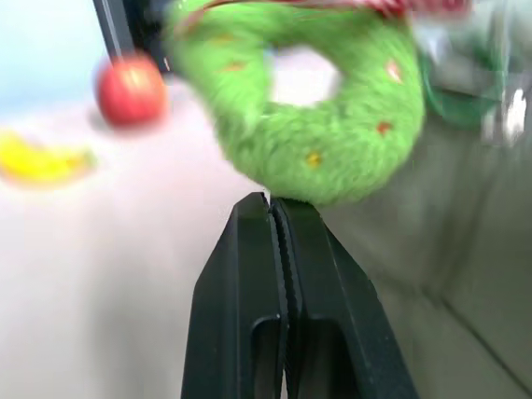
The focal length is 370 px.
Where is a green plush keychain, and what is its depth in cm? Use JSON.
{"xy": [331, 151], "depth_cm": 8.3}
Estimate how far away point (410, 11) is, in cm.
8.7
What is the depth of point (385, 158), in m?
0.086
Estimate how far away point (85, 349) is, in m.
0.190
